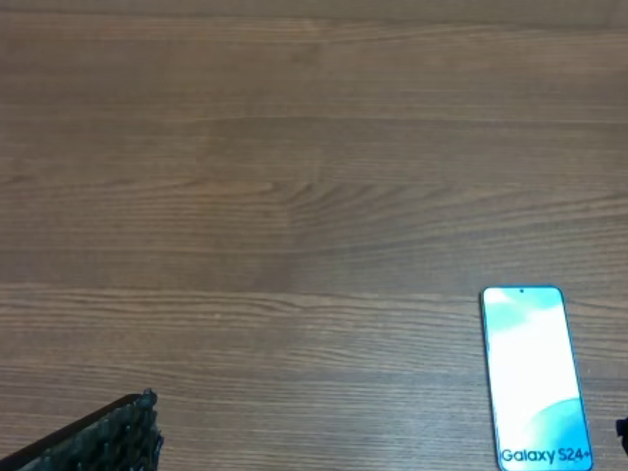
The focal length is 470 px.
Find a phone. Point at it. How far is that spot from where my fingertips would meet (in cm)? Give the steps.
Where the fingertips would meet: at (374, 422), depth: about 9.5 cm
Phone: at (535, 387), depth: about 39.0 cm
Ahead = object depth - fingertip depth = 39.0 - 9.5 = 29.5 cm
Right of the fingertips: about 13.3 cm
Down from the fingertips: about 7.5 cm
Straight-line distance = sqrt(ahead^2 + right^2 + down^2) = sqrt(29.5^2 + 13.3^2 + 7.5^2) = 33.2 cm
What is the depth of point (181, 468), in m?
0.364
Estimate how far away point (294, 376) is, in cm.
39.6
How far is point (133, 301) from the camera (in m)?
0.422
